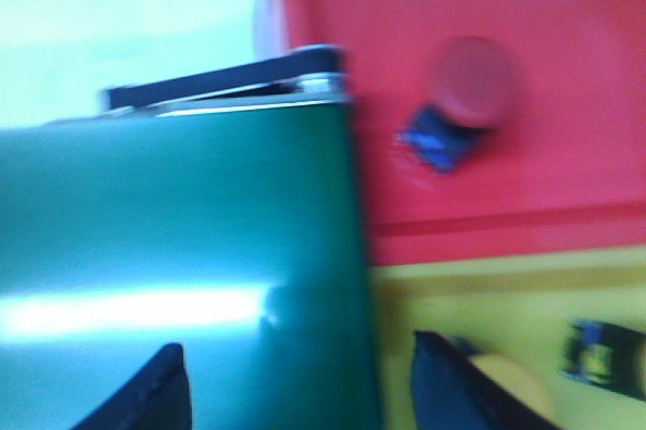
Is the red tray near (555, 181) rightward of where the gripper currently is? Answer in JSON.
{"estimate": true}
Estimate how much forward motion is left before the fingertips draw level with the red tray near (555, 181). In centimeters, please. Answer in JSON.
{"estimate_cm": 18.0}
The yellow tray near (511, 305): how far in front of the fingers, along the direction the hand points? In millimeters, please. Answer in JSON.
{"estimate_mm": 151}
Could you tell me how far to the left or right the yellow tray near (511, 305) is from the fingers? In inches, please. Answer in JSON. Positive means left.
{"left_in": -4.3}
